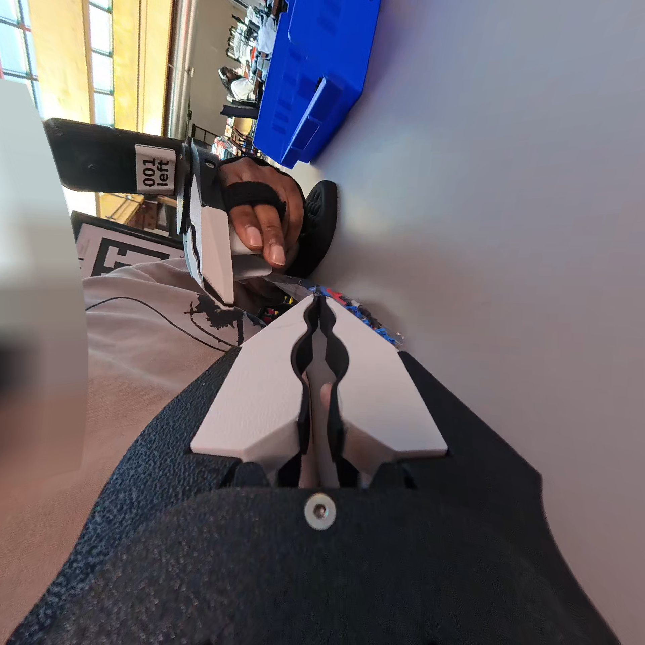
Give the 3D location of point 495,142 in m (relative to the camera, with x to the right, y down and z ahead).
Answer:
(0.098, -0.101, 0.153)

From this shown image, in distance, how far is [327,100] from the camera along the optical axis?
0.343 meters

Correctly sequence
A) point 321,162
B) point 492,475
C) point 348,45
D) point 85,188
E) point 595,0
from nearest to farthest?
point 492,475
point 595,0
point 85,188
point 348,45
point 321,162

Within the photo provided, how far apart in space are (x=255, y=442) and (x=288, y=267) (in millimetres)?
359

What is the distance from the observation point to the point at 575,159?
11.6cm

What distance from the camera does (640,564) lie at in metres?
0.079

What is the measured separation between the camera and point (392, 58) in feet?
0.944

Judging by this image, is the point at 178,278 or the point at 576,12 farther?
the point at 178,278

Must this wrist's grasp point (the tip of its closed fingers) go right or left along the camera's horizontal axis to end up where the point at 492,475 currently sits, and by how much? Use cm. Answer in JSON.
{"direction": "right", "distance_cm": 3.7}

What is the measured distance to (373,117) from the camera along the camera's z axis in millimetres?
302

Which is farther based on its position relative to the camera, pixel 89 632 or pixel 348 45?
pixel 348 45

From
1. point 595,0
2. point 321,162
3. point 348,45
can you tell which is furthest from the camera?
point 321,162

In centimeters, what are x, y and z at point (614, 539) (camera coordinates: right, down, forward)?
(9.2, 6.8, 8.5)

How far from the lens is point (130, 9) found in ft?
15.205

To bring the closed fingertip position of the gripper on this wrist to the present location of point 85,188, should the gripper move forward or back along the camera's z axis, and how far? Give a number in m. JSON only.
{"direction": "forward", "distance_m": 0.052}

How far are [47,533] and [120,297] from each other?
25.7 cm

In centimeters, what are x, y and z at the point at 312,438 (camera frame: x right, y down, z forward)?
(-1.0, 11.9, 27.8)

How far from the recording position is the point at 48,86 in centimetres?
381.4

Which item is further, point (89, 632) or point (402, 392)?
point (402, 392)

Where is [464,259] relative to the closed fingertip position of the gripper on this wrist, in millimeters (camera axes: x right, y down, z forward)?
(82, -22, 3)

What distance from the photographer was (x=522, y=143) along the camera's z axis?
138mm

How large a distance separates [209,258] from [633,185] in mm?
193

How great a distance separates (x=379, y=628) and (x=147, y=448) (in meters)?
0.057

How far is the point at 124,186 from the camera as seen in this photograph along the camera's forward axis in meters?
0.221

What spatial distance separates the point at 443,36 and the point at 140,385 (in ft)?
1.298

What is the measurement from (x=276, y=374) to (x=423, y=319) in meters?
0.122

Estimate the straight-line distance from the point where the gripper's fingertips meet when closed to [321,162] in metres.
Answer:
0.377
